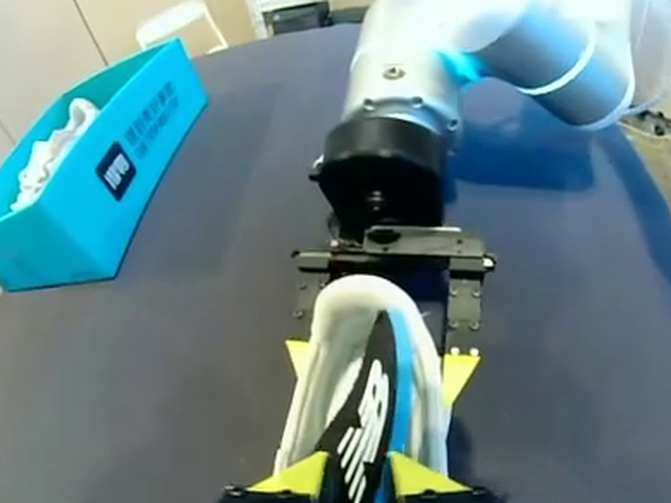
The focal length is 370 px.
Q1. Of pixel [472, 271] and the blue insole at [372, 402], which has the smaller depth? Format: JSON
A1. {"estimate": "blue insole at [372, 402]"}

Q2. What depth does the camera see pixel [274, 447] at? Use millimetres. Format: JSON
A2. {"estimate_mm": 231}

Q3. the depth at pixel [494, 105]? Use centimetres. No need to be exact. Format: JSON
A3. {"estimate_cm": 43}

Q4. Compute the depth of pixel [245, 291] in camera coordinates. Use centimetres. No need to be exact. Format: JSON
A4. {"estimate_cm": 32}

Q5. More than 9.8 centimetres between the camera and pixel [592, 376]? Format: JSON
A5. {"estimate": true}

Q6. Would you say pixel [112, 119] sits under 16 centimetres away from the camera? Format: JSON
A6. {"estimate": false}

